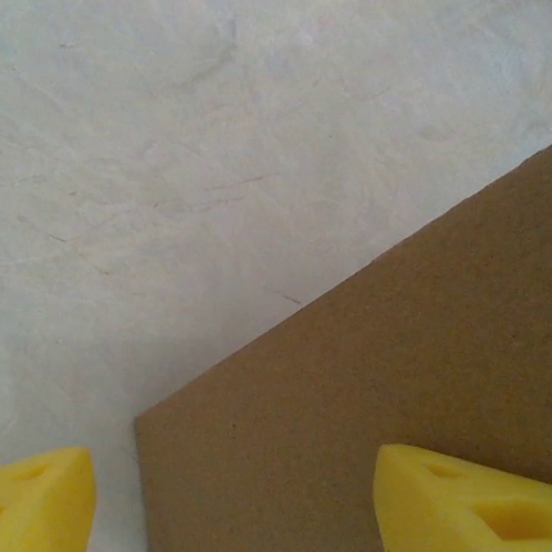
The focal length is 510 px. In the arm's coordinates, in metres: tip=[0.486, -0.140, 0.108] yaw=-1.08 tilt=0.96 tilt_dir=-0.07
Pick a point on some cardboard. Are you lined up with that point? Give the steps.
Cardboard: pixel (487, 344)
Going straight down, the gripper lands at: (67, 462)
Offset right in the picture ≈ 0.022 m
Offset up in the picture ≈ 0.021 m
Picture right, in the arm's axes = (cos(yaw), sin(yaw)) = (cos(-1.08), sin(-1.08)) = (0.471, -0.882)
Picture up, in the arm's axes = (-sin(yaw), cos(yaw)) = (0.882, 0.471)
Move = offset right * picture right + offset up * picture up = 0.022 * (0.471, -0.882) + 0.021 * (0.882, 0.471) = (0.029, -0.010) m
Target = tip + move = (0.486, -0.140) + (0.029, -0.010) = (0.515, -0.150) m
Length of the move = sqrt(0.029^2 + (-0.010)^2) = 0.031 m
Lined up (within 0.02 m)? 0.031 >= 0.02, so no
